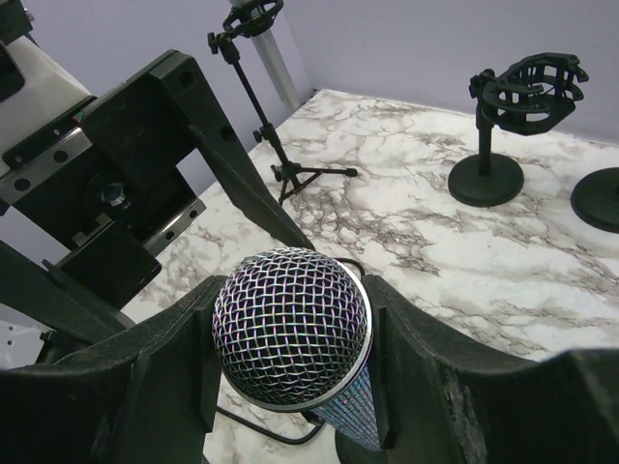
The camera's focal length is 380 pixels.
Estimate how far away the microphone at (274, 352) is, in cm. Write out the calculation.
Physical span ≈ 4.2 cm
Edge pixels: (218, 356), (370, 346)
Span in pixels = √((370 - 218)² + (356 - 346)²) = 152 px
Distance = focal length × physical span / span in pixels = 380 × 4.2 / 152 = 10.5 cm
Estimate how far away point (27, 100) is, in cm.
16.7
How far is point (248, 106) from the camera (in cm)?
90.3
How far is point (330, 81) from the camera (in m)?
0.95
